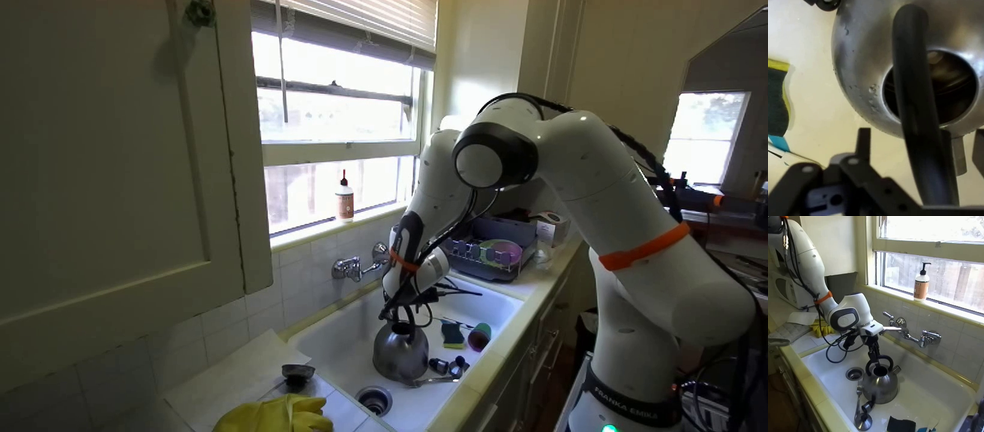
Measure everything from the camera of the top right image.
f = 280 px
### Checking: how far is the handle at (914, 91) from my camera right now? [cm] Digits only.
13.6

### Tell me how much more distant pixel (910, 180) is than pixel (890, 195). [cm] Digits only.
35.9

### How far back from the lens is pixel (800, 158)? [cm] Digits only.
47.2

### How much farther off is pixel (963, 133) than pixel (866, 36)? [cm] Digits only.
5.3

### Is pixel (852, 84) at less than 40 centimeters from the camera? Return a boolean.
True

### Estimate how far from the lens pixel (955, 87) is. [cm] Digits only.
23.6

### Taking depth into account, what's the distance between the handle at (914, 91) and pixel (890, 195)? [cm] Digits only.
5.9

